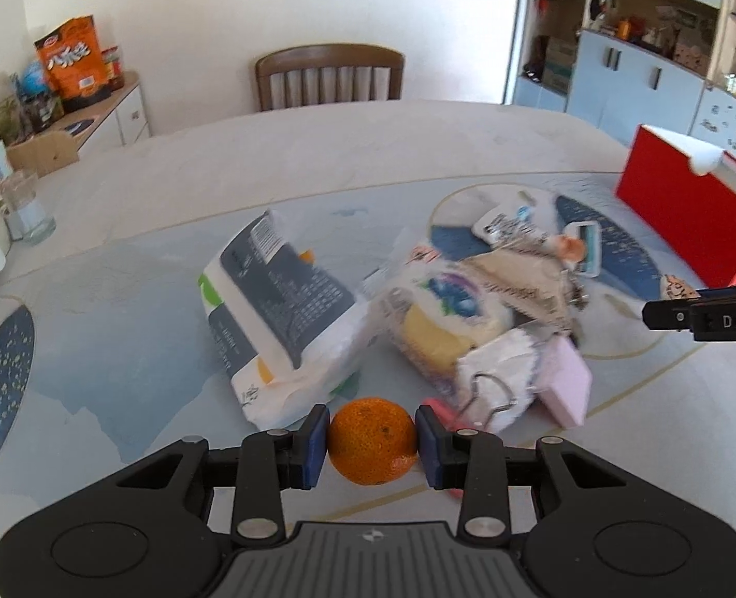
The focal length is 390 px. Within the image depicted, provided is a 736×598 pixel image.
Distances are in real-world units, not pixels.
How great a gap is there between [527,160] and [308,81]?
88.1cm

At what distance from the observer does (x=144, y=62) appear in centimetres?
86.7

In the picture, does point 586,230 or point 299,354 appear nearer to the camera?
point 299,354

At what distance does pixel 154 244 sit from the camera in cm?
32.2

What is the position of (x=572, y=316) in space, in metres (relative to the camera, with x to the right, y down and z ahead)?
(0.157, 0.012, 0.270)

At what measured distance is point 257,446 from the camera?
3.53 inches

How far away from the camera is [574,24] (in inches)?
79.58

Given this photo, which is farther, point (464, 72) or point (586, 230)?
point (464, 72)

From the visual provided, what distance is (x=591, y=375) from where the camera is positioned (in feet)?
0.75

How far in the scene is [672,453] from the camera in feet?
0.60

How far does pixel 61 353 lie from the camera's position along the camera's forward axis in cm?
22.9

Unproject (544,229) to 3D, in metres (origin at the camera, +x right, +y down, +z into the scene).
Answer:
(0.174, -0.070, 0.351)

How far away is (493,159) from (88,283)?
48.2 cm

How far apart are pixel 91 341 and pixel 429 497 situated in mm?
259

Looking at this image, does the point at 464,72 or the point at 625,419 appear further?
the point at 464,72

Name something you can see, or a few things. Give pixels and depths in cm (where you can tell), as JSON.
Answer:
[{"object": "binder clip", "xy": [490, 396], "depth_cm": 16.0}, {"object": "wooden chair", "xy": [330, 77], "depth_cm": 108.9}, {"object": "glass", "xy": [27, 209]}, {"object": "blueberry snack bag", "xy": [446, 313], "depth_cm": 20.7}, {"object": "orange bag", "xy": [71, 59]}]

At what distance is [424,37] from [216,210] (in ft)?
3.77

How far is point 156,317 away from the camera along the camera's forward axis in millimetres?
258
